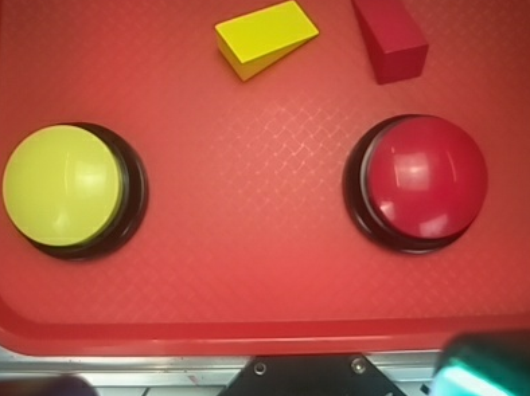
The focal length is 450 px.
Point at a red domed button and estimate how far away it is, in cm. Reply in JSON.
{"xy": [420, 181], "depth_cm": 25.5}
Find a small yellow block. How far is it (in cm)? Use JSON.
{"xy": [267, 36], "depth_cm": 27.2}
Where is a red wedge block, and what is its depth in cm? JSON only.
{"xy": [389, 36], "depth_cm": 27.2}
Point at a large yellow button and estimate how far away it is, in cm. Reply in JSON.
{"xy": [69, 189], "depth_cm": 25.2}
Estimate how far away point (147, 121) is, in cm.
28.7
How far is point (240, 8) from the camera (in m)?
0.29
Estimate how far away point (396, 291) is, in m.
0.29
